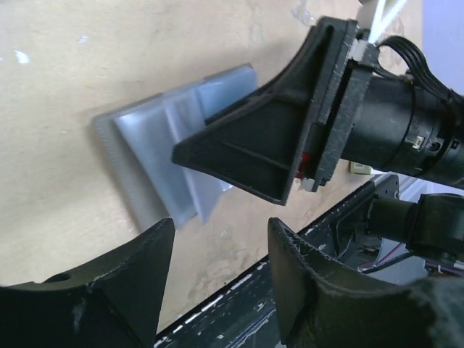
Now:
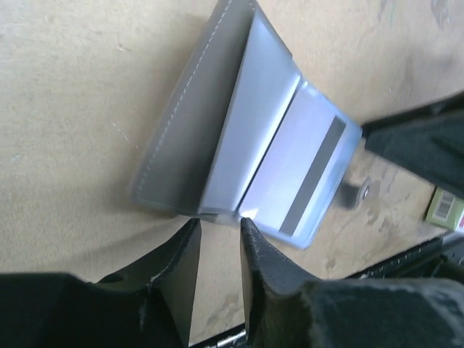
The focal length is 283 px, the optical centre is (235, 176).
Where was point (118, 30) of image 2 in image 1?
[58, 121]
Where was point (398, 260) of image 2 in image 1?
[337, 209]
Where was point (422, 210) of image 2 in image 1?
[346, 165]
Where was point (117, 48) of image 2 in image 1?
[61, 132]
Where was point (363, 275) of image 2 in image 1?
[309, 230]
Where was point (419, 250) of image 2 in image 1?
[354, 196]
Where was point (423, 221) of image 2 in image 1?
[349, 173]
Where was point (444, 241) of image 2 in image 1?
[376, 183]
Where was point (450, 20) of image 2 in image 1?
[314, 19]
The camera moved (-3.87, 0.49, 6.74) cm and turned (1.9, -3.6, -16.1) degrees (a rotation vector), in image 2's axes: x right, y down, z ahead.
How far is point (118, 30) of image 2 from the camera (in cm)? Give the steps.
Match in image 1: (58, 121)
Lens distortion: small
Without the rotation = (58, 121) rotated by (-1.9, 3.6, 16.1) degrees = (103, 90)
Shift in y = 90 - 30 = 60 px
Pixels from centre = 90 - 176 = -86 px
Depth = (focal length * move down - pixels from centre * move ahead) / shift = (283 * 0.49 - (-86) * 6.74) / 60 = (138.67 - (-579.64)) / 60 = 718.31 / 60 = 12.0 cm
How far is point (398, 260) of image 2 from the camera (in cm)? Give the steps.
Match in image 1: (337, 209)
Lens distortion: small
Without the rotation = (337, 209) rotated by (-1.9, 3.6, 16.1) degrees = (343, 250)
Shift in x = 343 - 398 = -55 px
Pixels from centre = 343 - 235 = 108 px
Depth = (focal length * move right - pixels from centre * move ahead) / shift = (283 * (-3.87) - 108 * 6.74) / (-55) = (-1095.21 - 727.92) / (-55) = -1823.13 / (-55) = 33.1 cm
